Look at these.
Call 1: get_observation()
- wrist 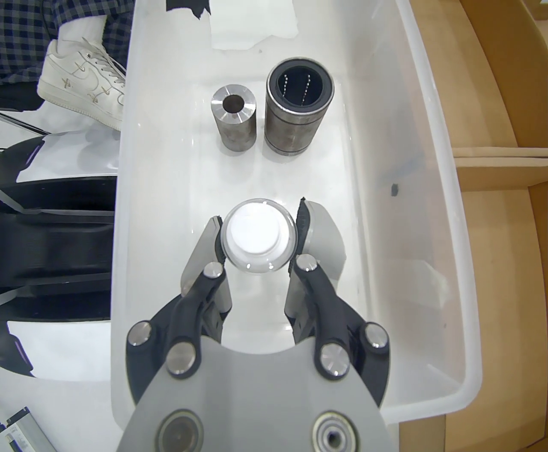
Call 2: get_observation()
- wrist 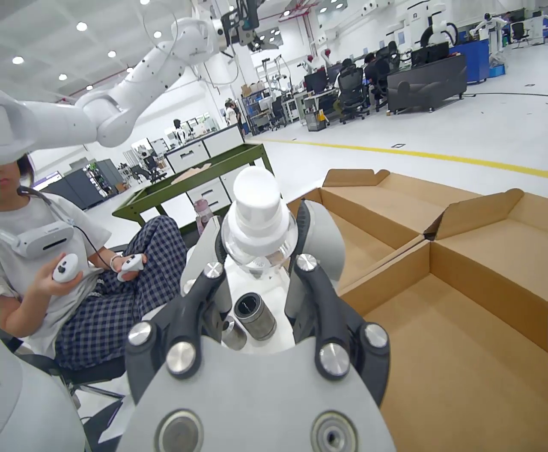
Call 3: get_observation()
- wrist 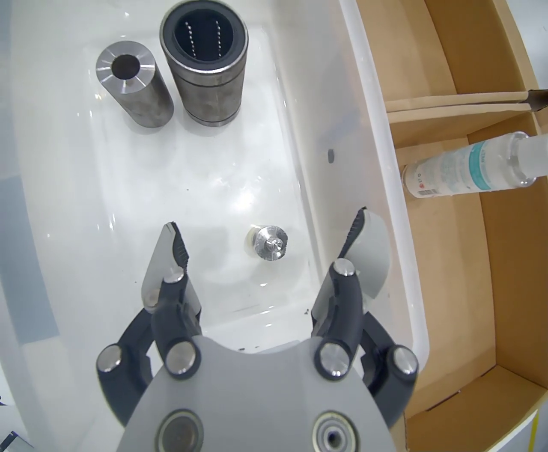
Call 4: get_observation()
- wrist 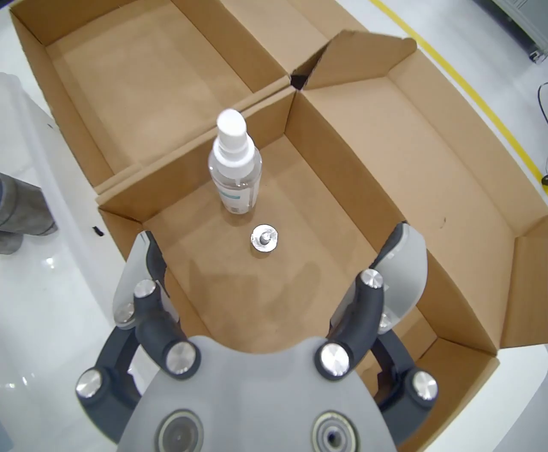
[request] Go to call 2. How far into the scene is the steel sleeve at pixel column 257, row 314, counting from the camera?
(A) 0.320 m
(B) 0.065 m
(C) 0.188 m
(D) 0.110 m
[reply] A
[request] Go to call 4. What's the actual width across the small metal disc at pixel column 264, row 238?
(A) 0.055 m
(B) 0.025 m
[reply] B
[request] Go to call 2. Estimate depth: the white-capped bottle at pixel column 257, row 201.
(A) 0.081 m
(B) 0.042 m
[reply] A
